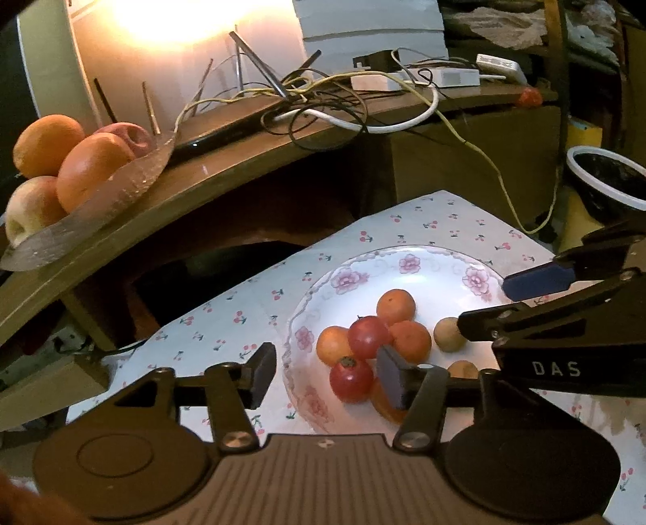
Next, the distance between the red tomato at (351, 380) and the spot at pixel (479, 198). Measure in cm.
37.0
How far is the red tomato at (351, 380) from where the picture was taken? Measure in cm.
18.2
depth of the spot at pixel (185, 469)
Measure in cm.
4.6
